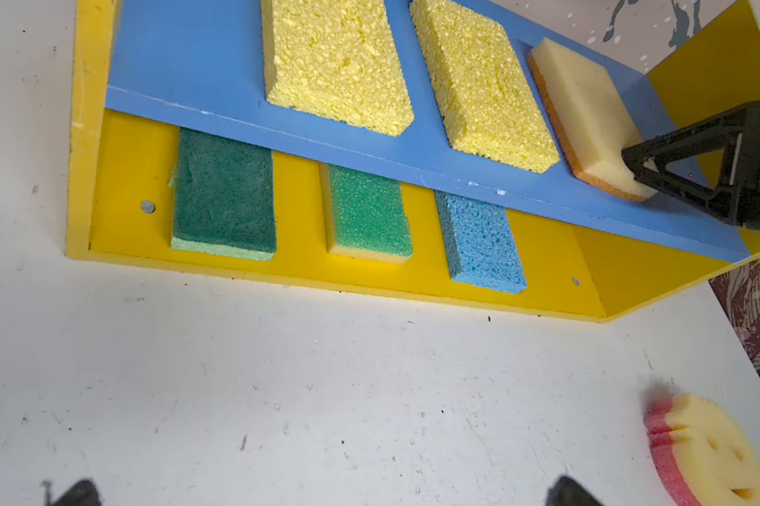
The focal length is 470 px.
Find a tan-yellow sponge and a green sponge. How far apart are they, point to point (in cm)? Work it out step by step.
Tan-yellow sponge: at (331, 56), depth ≈ 23.5 cm
Green sponge: at (224, 172), depth ≈ 33.5 cm
Offset across the image ≈ 8.6 cm
Depth offset = 33.5 - 23.5 = 10.0 cm
Distance = √(offset across the image² + depth offset²) = √(8.6² + 10.0²) = 13.2 cm
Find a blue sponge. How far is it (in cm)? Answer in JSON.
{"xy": [480, 250], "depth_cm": 42.3}
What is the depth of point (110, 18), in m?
0.162
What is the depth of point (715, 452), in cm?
42.1
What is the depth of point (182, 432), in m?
0.273
